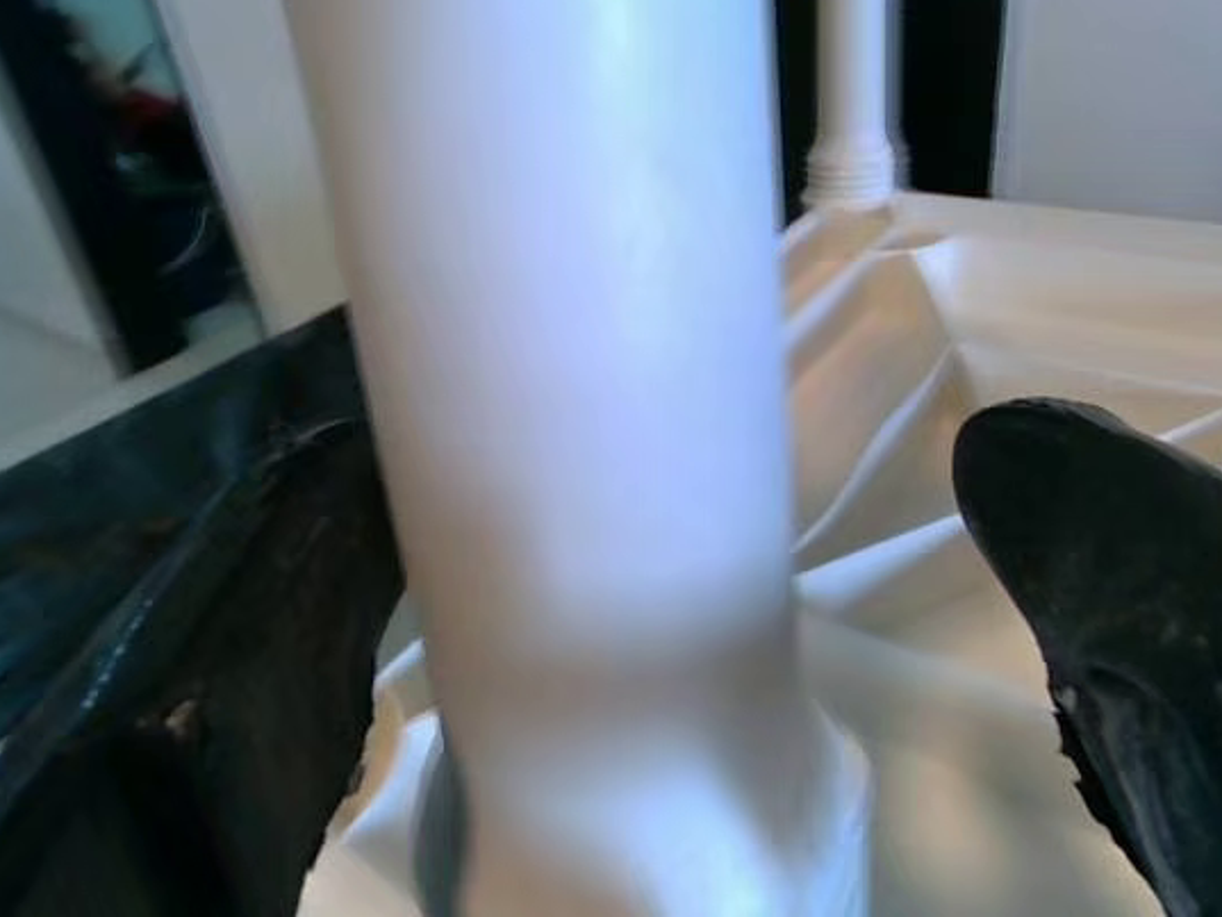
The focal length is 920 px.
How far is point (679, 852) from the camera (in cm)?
8.0
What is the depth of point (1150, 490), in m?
0.072
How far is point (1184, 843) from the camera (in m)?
0.066
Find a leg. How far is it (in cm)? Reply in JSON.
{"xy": [583, 326], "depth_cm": 6.8}
